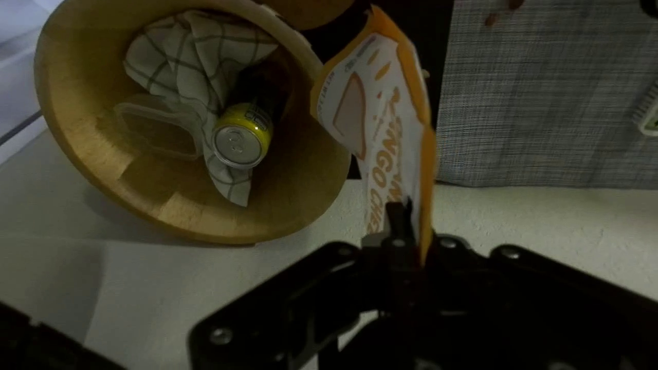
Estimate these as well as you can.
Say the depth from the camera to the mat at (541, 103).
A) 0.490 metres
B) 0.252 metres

A

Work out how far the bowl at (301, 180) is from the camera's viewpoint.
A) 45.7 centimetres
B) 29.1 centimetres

A

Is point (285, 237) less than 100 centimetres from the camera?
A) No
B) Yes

B

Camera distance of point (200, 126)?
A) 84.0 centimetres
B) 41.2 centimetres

B

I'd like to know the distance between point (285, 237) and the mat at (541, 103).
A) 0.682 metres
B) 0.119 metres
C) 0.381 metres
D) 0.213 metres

C

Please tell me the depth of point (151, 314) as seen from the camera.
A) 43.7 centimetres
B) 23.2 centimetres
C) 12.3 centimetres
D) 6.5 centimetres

A

